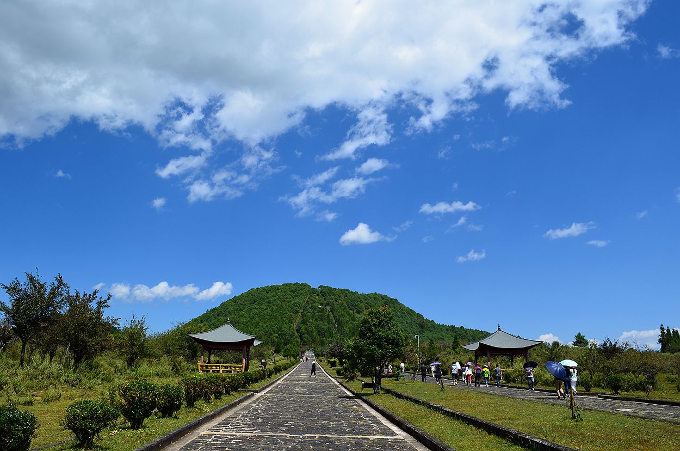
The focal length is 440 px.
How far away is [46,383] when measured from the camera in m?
18.0

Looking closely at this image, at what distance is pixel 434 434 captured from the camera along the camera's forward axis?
31.6 feet

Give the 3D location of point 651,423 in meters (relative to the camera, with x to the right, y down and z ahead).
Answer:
(7.14, 4.52, 10.08)

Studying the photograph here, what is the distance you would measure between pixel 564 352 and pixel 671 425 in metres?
29.0

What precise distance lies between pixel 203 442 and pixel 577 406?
30.1 ft

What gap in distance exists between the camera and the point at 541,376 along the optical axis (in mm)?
27969

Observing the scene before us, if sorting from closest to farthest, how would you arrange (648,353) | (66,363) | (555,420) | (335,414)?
1. (555,420)
2. (335,414)
3. (66,363)
4. (648,353)

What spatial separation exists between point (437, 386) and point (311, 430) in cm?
1748

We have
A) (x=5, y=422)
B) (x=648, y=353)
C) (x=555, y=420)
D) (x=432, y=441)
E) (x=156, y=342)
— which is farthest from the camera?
(x=156, y=342)

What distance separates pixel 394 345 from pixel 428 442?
12677mm

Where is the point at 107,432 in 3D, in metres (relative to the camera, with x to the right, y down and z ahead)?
(-4.91, 4.37, 9.32)

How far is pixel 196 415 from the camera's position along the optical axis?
482 inches

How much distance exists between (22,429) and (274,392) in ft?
59.5

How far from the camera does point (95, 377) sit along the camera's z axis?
21.6 metres

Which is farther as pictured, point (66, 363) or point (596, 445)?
point (66, 363)

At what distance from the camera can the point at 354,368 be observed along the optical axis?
30219mm

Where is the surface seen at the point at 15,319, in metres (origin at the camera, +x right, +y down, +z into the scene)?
(-16.84, 4.87, 22.86)

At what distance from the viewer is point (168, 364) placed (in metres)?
32.8

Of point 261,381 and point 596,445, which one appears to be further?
point 261,381

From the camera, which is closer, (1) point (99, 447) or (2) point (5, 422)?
(2) point (5, 422)

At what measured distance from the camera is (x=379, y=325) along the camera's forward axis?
22.0 metres

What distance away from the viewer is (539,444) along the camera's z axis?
24.7 ft

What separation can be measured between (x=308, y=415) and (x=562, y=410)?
7.45 metres
